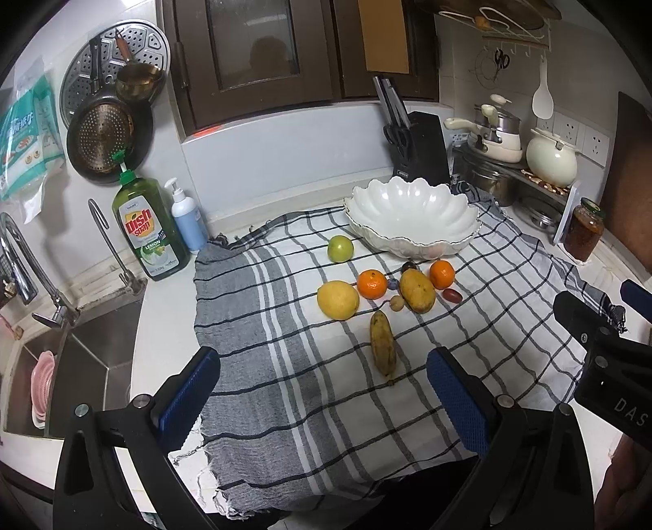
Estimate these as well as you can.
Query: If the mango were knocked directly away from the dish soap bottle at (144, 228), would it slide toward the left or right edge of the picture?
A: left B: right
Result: B
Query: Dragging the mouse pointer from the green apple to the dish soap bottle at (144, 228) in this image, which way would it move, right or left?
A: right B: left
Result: B
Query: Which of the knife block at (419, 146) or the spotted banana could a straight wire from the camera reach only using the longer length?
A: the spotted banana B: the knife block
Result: B
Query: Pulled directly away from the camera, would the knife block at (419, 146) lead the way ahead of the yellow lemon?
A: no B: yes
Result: B
